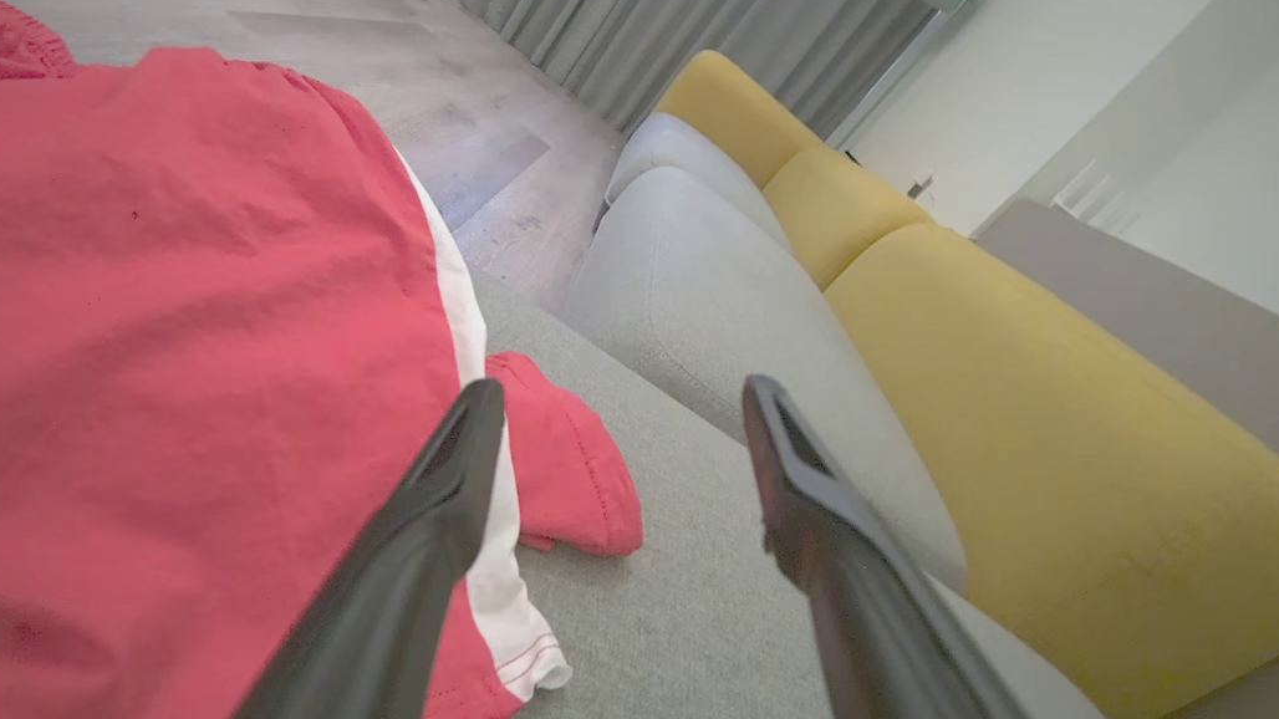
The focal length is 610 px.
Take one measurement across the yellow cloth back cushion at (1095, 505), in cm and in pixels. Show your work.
Physical span ≈ 108.4 cm
Endpoints: (836, 281), (1272, 657)
Span in the image = √((1272 − 836)² + (657 − 281)²) = 576 px
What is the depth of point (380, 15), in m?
2.089
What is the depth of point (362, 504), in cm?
19.5
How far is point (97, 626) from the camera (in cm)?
13.1
